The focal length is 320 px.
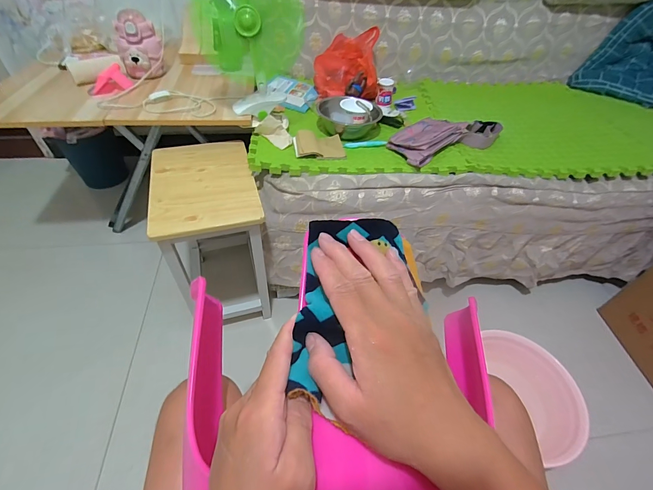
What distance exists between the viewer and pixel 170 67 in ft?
3.45

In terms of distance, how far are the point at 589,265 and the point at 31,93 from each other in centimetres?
185.7

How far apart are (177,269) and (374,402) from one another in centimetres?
66.9

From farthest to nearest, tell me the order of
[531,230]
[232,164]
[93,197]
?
1. [93,197]
2. [531,230]
3. [232,164]

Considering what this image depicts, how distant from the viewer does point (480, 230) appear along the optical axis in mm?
924

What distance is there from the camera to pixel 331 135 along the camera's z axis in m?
0.94

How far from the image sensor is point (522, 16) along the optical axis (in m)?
1.24

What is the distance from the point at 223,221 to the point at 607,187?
1.05 meters

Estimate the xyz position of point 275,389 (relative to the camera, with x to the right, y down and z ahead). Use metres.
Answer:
(-0.031, 0.089, 0.199)

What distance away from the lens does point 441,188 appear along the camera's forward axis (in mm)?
844

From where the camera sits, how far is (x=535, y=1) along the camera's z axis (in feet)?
4.02

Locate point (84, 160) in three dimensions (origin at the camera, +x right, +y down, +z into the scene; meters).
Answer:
(-0.995, -0.346, 1.326)

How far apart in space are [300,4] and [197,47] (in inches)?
14.91

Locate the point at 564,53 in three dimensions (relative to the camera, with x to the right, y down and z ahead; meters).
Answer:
(0.997, -0.805, 1.353)

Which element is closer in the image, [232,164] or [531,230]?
[232,164]

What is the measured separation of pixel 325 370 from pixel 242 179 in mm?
671

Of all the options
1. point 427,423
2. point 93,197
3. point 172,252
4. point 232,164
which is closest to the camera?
point 427,423

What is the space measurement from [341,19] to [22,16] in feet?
3.79

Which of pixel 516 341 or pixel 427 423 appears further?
pixel 516 341

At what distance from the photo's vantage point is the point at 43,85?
3.064 feet

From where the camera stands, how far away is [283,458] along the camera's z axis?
178mm

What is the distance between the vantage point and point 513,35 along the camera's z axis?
1272mm

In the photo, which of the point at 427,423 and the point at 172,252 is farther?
the point at 172,252
